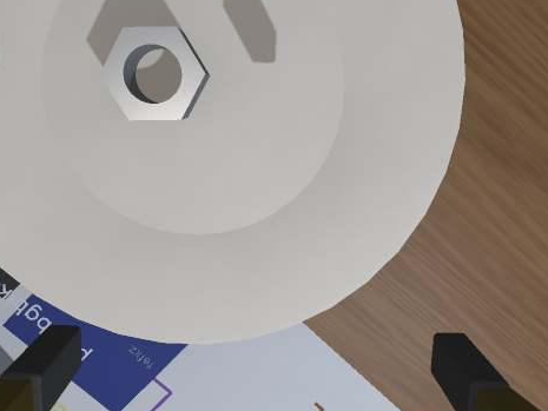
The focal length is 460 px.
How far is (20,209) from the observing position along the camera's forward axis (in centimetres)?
21.4

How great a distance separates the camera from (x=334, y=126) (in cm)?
21.8

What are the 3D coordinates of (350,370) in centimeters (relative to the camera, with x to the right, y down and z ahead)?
(4.1, 8.8, 25.3)

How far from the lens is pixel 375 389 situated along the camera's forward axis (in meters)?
0.256

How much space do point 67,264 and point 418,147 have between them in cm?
17.4

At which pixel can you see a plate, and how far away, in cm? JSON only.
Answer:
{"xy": [264, 137], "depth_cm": 21.8}

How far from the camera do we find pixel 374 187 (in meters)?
0.218

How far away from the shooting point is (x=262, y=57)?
8.24 inches

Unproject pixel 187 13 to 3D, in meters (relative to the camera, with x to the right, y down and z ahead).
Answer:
(-0.039, -0.087, 0.204)

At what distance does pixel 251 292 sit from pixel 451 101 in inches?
5.10

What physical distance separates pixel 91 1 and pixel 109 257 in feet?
0.389

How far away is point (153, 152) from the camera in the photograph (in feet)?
0.714

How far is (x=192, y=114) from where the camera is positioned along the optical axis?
21.4 cm

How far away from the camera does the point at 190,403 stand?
254 millimetres

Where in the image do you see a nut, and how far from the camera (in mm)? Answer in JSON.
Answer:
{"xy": [127, 65], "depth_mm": 194}
